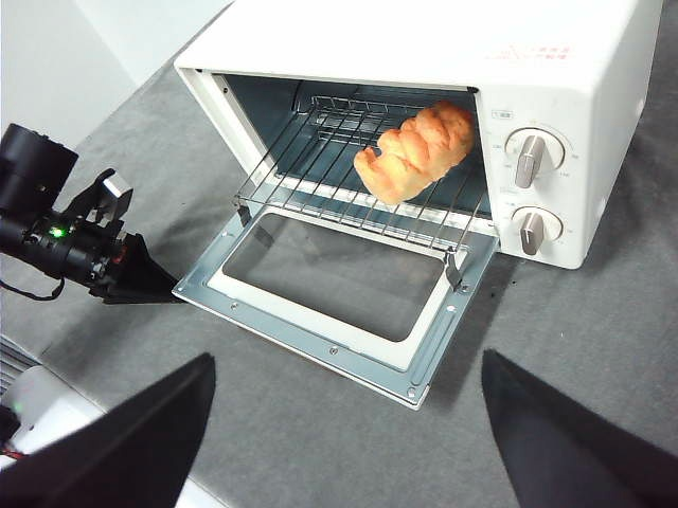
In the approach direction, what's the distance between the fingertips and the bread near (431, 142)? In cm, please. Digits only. 28.9
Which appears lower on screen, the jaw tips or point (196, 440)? point (196, 440)
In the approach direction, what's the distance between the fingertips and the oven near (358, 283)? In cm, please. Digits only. 33.3
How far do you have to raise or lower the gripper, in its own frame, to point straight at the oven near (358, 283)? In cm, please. down: 13.1
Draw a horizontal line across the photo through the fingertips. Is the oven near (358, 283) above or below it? above
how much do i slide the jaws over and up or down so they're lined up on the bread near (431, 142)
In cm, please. right: 6.8, up: 1.6
